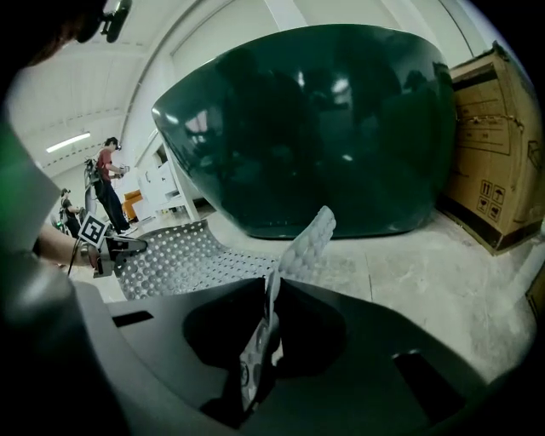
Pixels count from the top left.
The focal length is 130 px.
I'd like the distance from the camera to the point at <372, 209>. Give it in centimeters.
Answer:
27 cm
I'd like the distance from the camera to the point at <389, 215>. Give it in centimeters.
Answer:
26 cm
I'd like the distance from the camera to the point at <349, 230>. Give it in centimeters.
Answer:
33 cm
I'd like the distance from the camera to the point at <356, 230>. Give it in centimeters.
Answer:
32 cm
